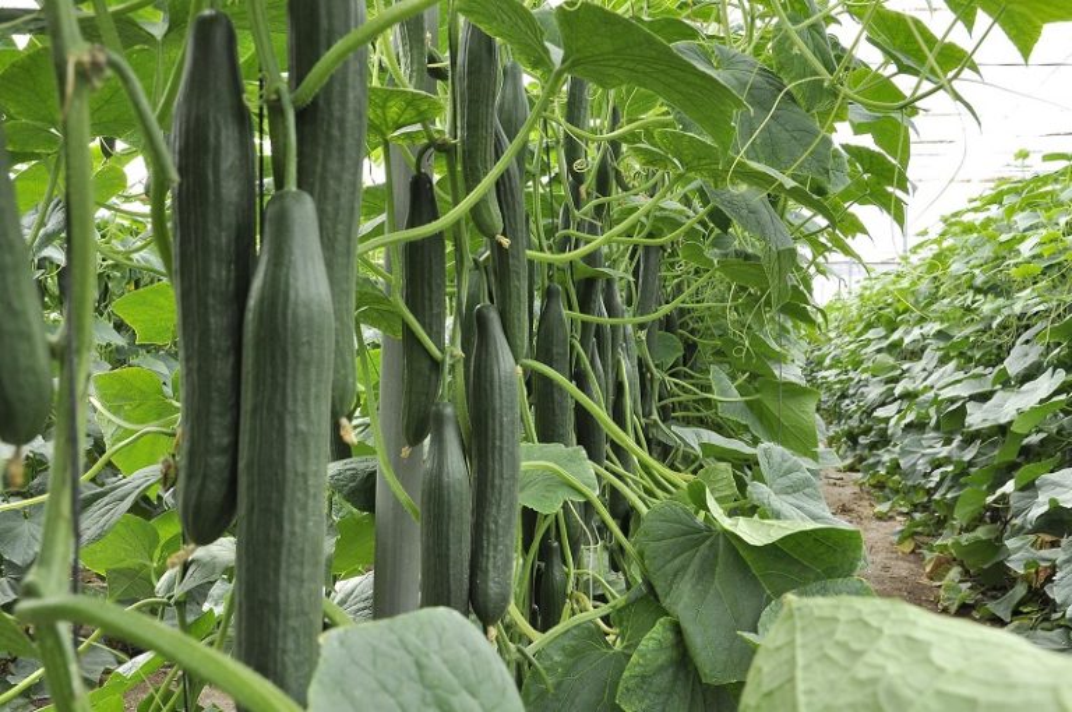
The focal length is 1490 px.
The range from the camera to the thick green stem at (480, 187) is 1044 millimeters.
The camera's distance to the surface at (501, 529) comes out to 1104 millimeters.
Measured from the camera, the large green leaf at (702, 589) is 1372 millimeters away.
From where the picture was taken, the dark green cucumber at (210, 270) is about 837 millimeters away.
